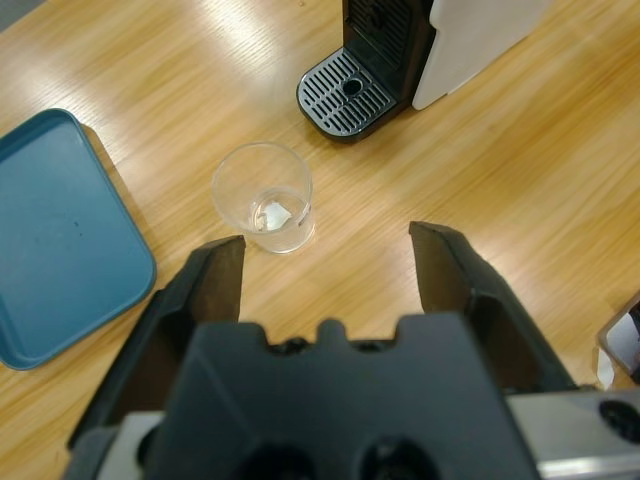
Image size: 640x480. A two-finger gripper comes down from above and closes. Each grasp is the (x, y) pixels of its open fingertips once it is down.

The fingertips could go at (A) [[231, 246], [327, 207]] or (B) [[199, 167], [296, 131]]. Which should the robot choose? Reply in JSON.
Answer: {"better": "A", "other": "slips"}

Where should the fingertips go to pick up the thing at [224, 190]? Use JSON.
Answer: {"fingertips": [[217, 222], [315, 170]]}

